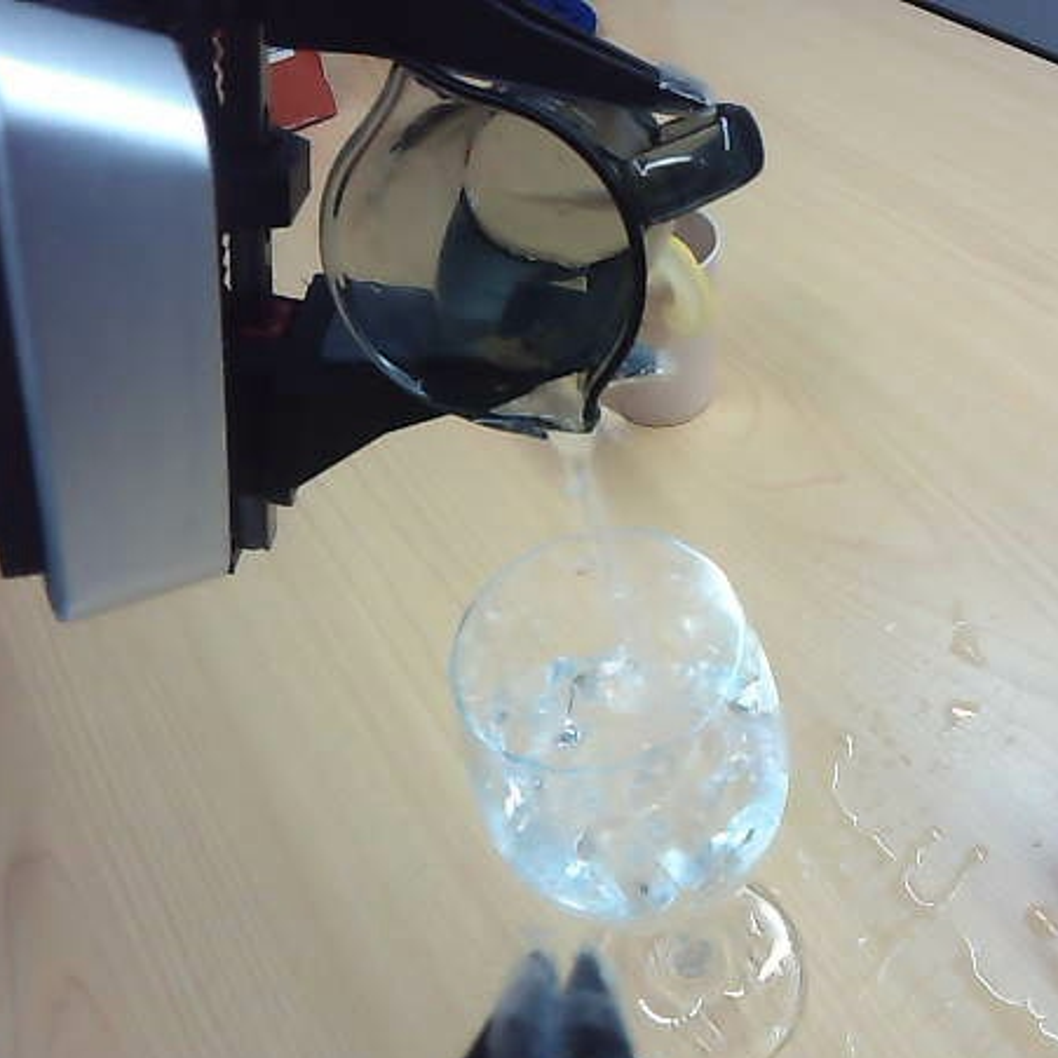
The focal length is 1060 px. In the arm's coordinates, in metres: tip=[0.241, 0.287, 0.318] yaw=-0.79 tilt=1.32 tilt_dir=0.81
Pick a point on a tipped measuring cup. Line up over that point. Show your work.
Tipped measuring cup: pixel (477, 247)
Spot straight below the gripper: below the image
Gap right in the image ≈ -0.032 m
Gap up in the image ≈ 0.143 m
Image right, in the arm's axes = (cos(yaw), sin(yaw)) = (cos(-0.79), sin(-0.79)) = (0.704, -0.710)
Image up, in the arm's axes = (-sin(yaw), cos(yaw)) = (0.710, 0.704)
Move = gap right × image right + gap up × image up = -0.032 × (0.704, -0.710) + 0.143 × (0.710, 0.704) = (0.079, 0.123) m
New position = tip + move = (0.241, 0.287) + (0.079, 0.123) = (0.320, 0.410) m
Distance to move = √(0.079² + 0.123²) = 0.146 m
Lined up already (within 0.02 m)? 0.146 ≥ 0.02, so no
